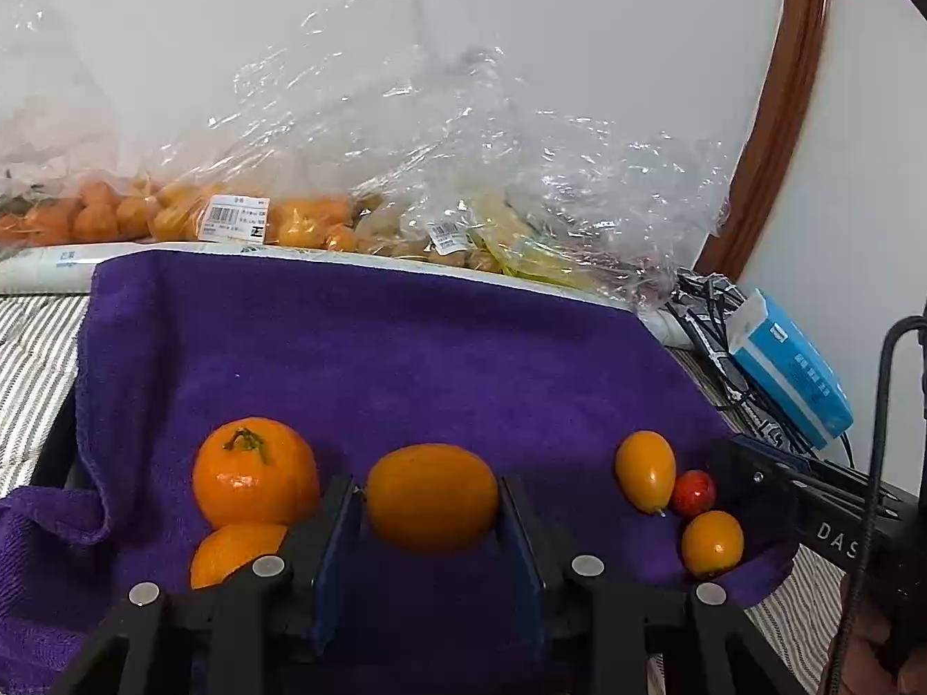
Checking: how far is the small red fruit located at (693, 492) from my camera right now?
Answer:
6.9 inches.
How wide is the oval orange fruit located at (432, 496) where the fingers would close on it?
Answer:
1.4 inches.
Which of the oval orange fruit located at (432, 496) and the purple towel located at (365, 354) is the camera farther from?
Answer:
The purple towel.
